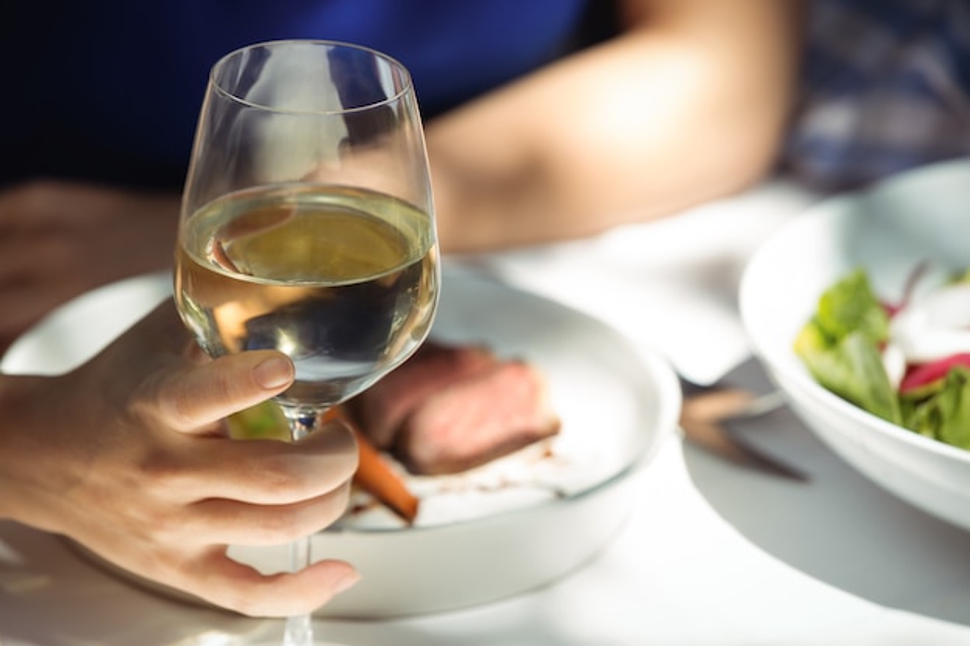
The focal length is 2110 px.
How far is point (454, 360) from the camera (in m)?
0.84
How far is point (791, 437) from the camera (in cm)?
84.5
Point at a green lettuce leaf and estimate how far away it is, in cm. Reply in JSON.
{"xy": [851, 346], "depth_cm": 80.6}
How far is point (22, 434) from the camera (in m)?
0.71
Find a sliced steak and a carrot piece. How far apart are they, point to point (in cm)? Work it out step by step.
Sliced steak: pixel (476, 420), depth: about 80.3 cm
Carrot piece: pixel (380, 477), depth: about 76.4 cm
Difference in the image plane: about 3.9 cm
Depth difference = 80.3 - 76.4 = 3.9 cm
Total distance = sqrt(difference in the image plane^2 + depth difference^2) = sqrt(3.9^2 + 3.9^2) = 5.5 cm
